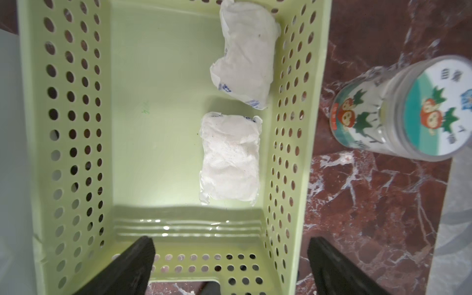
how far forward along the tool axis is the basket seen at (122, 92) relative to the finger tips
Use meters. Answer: About 0.133 m, forward only.
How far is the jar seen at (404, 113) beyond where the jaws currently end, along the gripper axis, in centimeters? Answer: The jar seen at (404, 113): 7.5 cm.
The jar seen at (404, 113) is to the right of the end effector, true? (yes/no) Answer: yes
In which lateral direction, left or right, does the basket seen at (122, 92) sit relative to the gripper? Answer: Should be left.
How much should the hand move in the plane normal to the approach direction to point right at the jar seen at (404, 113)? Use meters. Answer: Move 0.144 m right and 0.051 m up.
